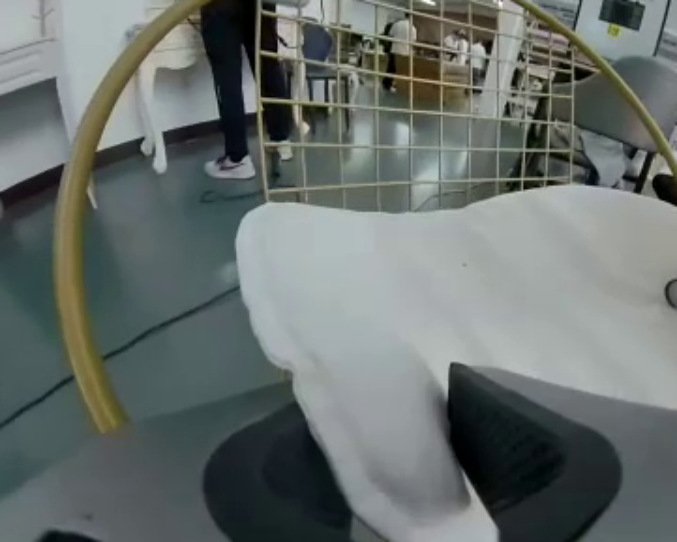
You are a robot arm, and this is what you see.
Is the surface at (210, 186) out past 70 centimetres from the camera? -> yep
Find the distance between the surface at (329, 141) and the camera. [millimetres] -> 1815 millimetres
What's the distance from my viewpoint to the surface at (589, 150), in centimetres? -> 65.7 centimetres
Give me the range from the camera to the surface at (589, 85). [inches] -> 19.6 inches
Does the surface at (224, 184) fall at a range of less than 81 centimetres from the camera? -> nope
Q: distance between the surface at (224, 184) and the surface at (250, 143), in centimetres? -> 58.3 centimetres
